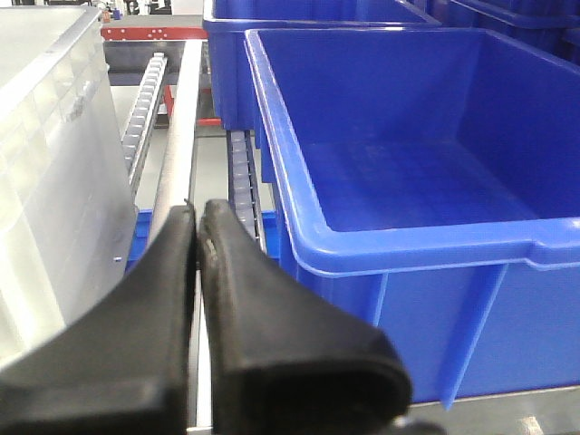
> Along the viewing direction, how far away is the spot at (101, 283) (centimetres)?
About 39.6 centimetres.
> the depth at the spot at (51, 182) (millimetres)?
About 265 millimetres.
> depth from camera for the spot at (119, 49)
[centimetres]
About 98.1 centimetres.
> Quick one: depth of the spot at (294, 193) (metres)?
About 0.245 metres.
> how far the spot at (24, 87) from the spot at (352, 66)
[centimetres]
About 43.6 centimetres.
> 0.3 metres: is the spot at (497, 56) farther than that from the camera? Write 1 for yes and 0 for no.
1
